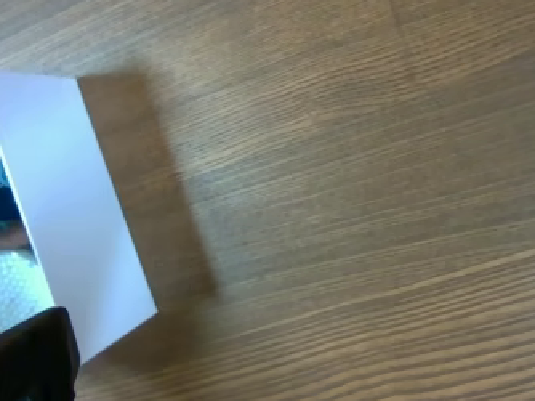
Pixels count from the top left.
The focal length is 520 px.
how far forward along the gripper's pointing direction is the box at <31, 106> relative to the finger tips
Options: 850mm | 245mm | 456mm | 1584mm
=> 245mm
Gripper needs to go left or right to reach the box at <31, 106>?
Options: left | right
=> left
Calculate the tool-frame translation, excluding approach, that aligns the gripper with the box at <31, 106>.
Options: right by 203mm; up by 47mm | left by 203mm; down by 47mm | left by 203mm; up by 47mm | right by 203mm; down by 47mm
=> left by 203mm; down by 47mm
